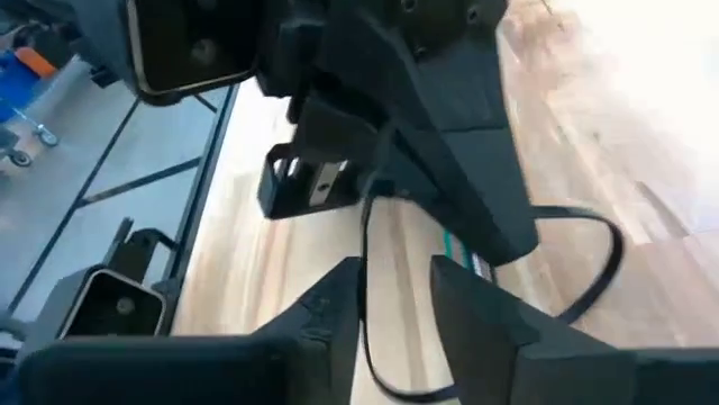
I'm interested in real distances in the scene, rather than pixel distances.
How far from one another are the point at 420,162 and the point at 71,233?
7.945 feet

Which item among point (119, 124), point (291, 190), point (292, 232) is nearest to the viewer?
point (291, 190)

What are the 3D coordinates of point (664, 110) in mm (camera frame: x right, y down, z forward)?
(141, -43, 167)

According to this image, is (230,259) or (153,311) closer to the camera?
(153,311)

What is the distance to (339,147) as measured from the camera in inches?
5.16

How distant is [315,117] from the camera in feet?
0.402

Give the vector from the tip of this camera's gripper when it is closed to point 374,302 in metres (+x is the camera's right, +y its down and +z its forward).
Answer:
(-0.004, 0.027, 0.058)

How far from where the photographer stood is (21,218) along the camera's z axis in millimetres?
2307

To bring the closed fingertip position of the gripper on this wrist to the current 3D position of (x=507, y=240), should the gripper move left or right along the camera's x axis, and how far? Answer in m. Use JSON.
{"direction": "right", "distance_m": 0.027}

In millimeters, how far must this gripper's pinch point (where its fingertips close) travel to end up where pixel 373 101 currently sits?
52

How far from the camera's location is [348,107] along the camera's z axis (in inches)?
4.73

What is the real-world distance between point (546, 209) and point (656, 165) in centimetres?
4.8

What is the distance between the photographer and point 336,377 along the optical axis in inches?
2.54

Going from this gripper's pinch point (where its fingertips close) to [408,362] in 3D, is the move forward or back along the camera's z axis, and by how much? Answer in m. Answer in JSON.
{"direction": "forward", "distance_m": 0.036}

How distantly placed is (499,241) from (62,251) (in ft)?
7.837

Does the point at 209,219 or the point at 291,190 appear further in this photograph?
the point at 209,219

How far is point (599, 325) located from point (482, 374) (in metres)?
0.083

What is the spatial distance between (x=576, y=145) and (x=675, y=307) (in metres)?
0.082

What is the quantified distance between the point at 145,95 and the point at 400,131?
0.252 ft

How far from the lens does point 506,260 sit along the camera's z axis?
96mm

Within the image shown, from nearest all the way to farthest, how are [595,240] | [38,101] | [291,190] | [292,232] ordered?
[595,240] < [291,190] < [292,232] < [38,101]

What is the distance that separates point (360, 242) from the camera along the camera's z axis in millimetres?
190

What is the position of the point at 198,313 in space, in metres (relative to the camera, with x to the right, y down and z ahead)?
(-0.091, 0.062, 0.203)

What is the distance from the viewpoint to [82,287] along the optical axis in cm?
16.7

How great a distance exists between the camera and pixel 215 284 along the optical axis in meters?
0.212

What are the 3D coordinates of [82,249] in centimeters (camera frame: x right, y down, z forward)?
(-140.1, 22.9, 181.2)

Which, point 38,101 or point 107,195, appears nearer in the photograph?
point 107,195
